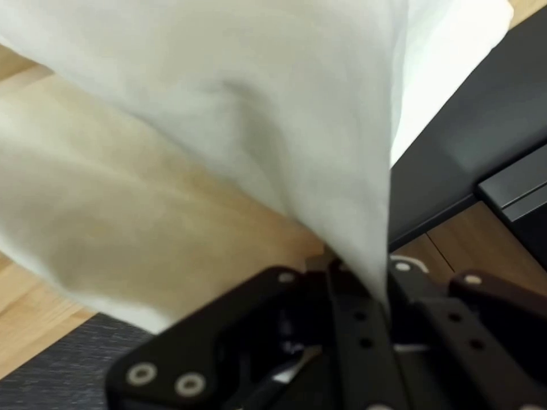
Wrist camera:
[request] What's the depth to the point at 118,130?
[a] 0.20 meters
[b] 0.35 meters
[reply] a
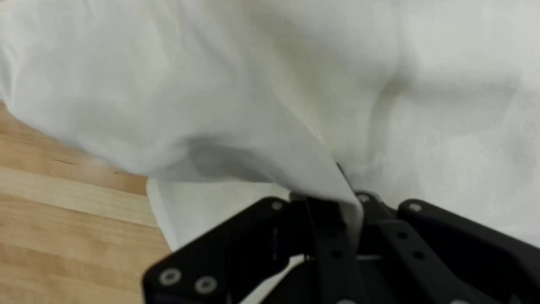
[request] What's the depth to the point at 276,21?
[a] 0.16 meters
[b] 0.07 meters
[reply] a
